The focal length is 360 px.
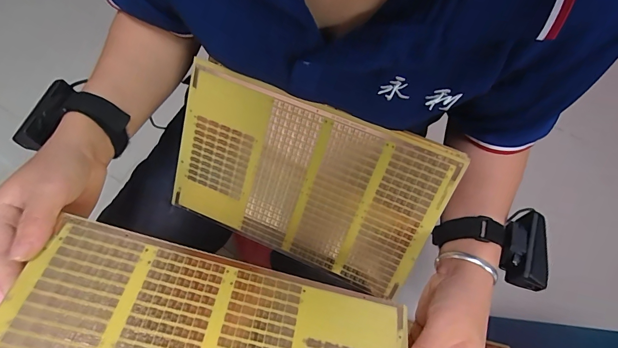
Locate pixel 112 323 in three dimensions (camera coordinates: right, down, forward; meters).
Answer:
(-0.135, 0.103, 0.245)

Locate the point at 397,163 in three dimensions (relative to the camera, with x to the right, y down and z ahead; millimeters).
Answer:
(88, -11, 353)

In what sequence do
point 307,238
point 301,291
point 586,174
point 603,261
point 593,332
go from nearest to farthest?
1. point 301,291
2. point 307,238
3. point 593,332
4. point 603,261
5. point 586,174

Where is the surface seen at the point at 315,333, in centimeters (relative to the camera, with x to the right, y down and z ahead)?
(0.5, 12.5, 27.9)

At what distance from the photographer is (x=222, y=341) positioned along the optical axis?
259mm

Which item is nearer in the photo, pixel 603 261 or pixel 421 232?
pixel 421 232

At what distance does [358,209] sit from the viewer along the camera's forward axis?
0.382 meters

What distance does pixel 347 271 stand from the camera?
409mm

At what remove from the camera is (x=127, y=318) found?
0.249 m

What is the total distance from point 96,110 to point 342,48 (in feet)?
0.767

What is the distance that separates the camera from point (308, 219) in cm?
40.0

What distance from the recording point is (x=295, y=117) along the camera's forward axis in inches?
14.22

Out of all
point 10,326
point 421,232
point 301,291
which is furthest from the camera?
point 421,232

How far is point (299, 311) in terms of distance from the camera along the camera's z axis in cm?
28.6

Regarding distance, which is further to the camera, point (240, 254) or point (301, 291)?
point (240, 254)

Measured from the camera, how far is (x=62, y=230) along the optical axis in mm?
265

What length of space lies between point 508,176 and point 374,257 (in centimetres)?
16.5

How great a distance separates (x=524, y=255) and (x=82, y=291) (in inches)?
14.38

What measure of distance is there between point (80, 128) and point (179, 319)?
187 mm

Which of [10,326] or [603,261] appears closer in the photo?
[10,326]

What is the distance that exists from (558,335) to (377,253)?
0.337 metres

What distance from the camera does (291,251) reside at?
42.1cm

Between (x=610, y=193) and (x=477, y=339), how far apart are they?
149.2 cm
